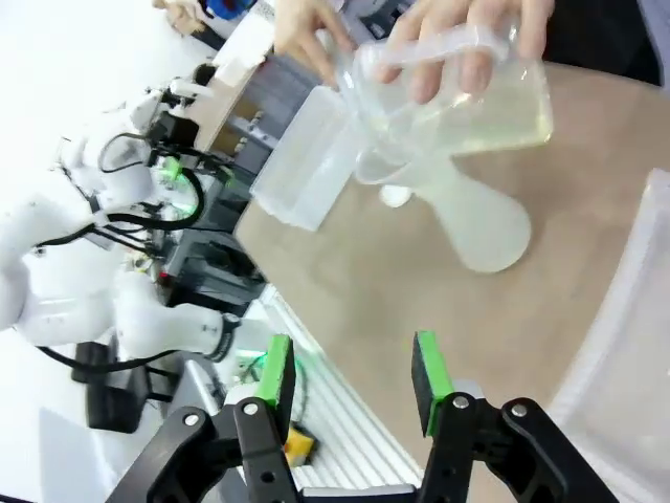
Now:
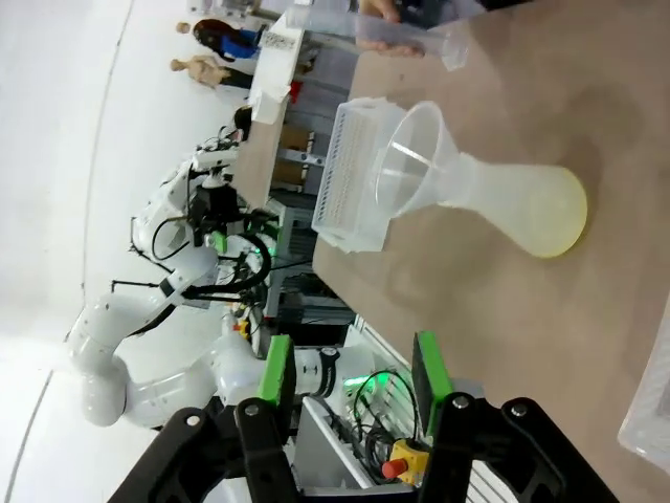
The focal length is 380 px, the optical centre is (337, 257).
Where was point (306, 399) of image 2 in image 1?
[191, 363]
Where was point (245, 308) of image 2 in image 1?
[147, 259]
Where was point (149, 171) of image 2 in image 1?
[93, 97]
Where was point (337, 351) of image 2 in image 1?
[240, 319]
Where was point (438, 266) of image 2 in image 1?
[370, 259]
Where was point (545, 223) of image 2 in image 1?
[493, 240]
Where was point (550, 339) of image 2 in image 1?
[466, 346]
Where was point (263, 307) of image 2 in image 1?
[164, 264]
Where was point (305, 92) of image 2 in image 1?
[266, 70]
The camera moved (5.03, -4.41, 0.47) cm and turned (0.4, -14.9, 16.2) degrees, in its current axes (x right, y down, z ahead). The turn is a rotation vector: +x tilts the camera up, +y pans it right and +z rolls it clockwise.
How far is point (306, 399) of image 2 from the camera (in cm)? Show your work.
Same point in image 1: (191, 363)
Lens distortion: too large to triangulate
Depth by eye ≈ 117.8 cm
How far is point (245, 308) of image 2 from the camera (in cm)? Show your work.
Same point in image 1: (147, 259)
Lens distortion: too large to triangulate
Depth by eye ≈ 215.6 cm
